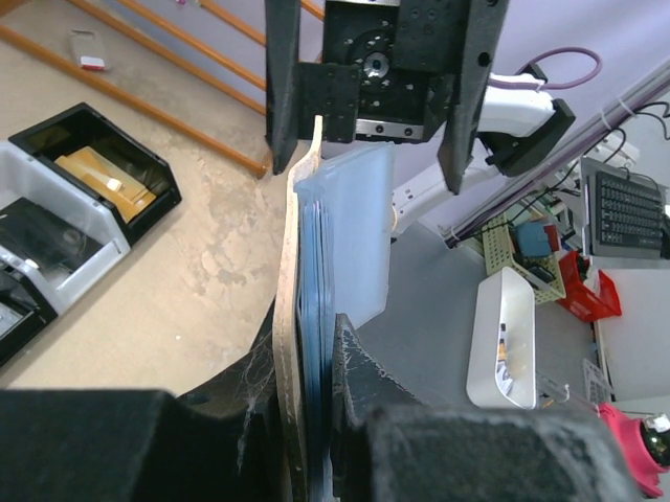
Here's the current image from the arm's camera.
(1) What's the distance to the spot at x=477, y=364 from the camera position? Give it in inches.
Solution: 31.6 inches
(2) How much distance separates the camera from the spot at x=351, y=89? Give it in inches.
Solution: 10.3 inches
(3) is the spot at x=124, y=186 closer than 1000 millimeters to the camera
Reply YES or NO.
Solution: YES
